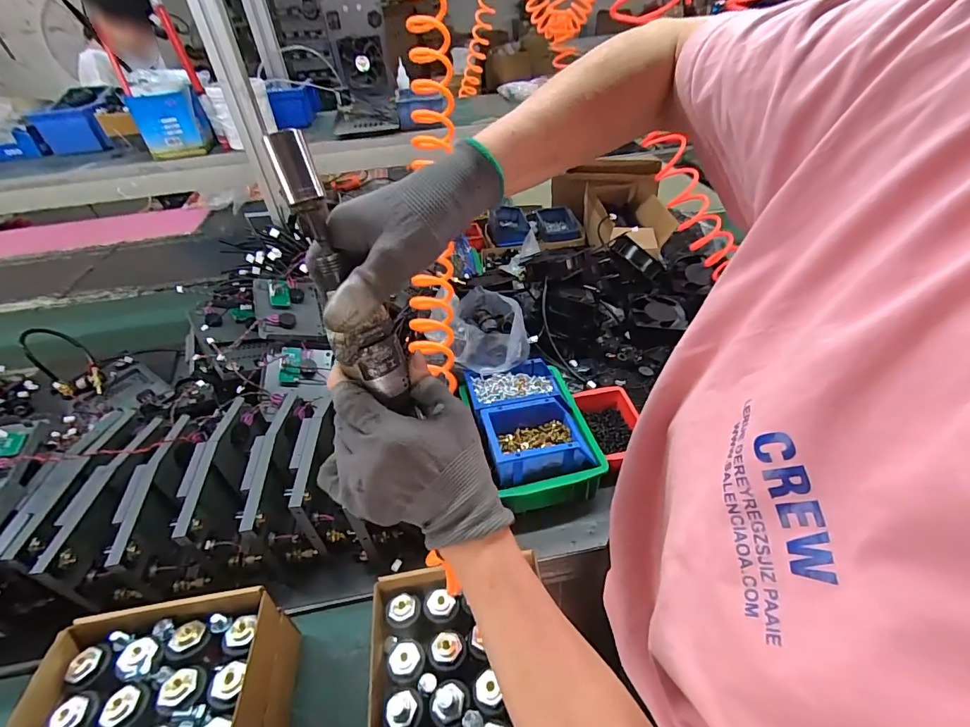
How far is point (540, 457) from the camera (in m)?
0.626
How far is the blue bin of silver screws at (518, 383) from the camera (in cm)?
73.7
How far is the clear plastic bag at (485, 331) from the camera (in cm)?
77.0
